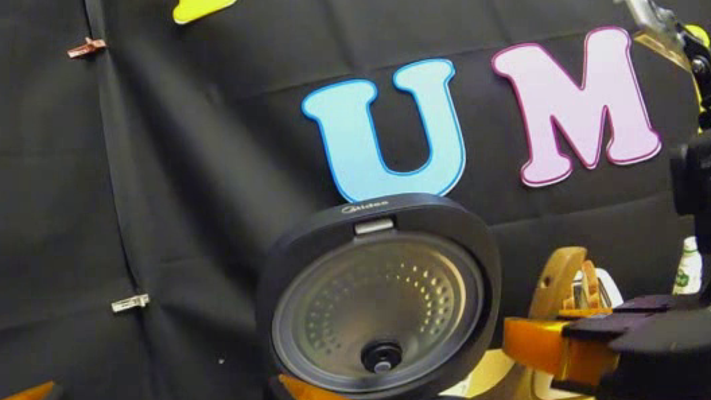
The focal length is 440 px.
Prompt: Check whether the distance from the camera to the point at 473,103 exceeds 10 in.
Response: Yes

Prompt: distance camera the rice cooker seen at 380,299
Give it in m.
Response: About 0.421 m

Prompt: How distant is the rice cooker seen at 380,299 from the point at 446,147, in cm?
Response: About 54.8 cm

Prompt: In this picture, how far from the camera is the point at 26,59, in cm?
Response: About 70.4 cm

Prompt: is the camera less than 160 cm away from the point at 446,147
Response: Yes

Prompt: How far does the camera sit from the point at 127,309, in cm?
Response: About 91.3 cm

